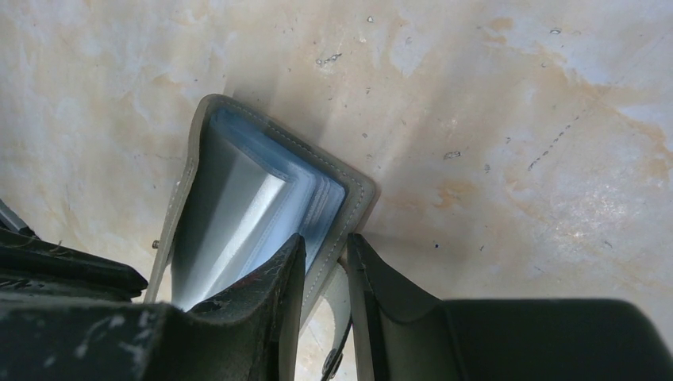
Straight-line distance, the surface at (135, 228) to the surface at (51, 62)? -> ~4.7in.
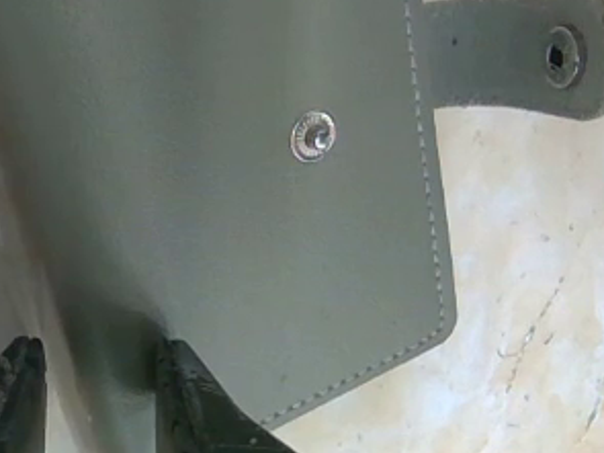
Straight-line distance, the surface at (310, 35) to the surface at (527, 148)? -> ~3.7in.
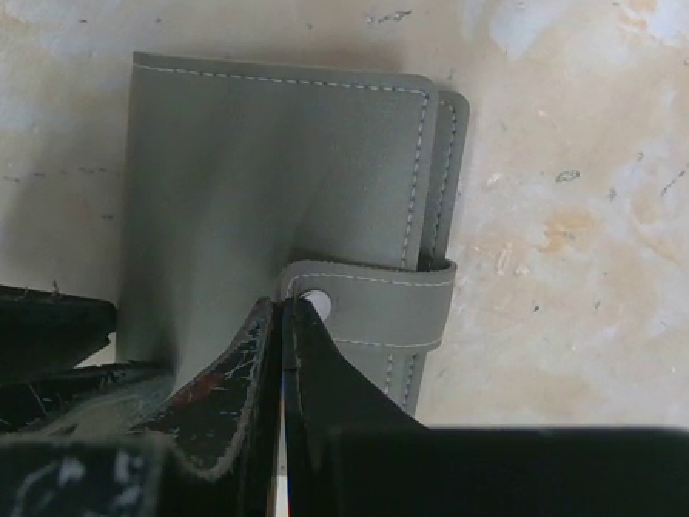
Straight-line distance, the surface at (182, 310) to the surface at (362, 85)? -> ~2.8in.
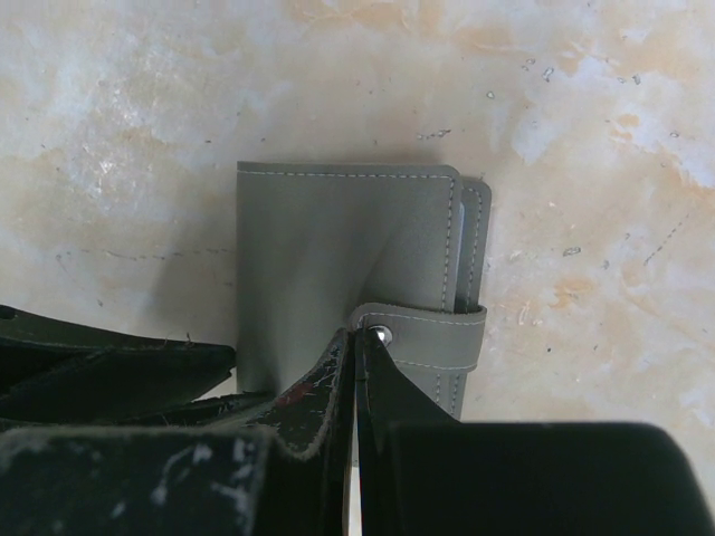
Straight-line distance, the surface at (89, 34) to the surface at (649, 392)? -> ~9.0in.
